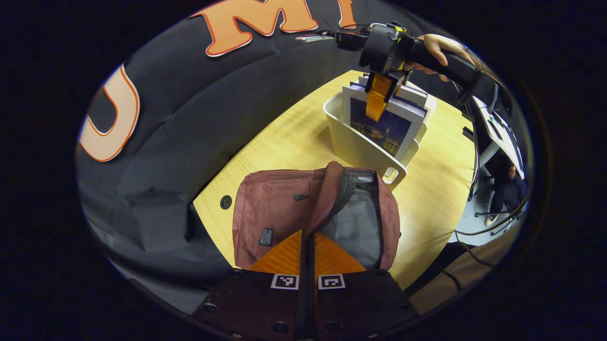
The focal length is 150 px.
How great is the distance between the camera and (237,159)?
1.670 ft

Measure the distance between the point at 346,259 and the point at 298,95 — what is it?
2.058ft

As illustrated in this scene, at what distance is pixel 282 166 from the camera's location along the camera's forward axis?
0.460m

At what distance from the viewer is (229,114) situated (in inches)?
13.41

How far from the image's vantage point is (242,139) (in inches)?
18.76

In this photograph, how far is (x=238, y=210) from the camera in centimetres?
34.0

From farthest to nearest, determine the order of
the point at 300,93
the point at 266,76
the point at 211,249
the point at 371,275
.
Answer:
the point at 300,93 > the point at 211,249 > the point at 266,76 > the point at 371,275

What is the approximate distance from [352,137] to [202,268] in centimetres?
71.0

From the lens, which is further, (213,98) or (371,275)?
(213,98)

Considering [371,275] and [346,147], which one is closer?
[371,275]

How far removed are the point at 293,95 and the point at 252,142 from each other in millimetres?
262

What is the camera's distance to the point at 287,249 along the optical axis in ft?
0.354

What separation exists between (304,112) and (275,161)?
0.861 ft

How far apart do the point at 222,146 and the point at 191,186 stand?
193 millimetres

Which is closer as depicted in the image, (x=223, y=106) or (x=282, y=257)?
(x=282, y=257)

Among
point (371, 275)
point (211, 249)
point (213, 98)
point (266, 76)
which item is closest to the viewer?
point (371, 275)

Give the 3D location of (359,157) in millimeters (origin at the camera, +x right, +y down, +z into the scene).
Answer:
(141, -46, 352)

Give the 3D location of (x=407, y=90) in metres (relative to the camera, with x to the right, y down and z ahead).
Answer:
(0.211, -0.191, 0.204)

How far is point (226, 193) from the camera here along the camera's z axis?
1.491 ft

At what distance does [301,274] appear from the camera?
0.075 meters

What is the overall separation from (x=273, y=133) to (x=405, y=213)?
520 millimetres

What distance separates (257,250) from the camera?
0.957 feet

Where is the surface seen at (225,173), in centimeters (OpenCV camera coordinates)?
(-27.2, -0.3, 49.2)
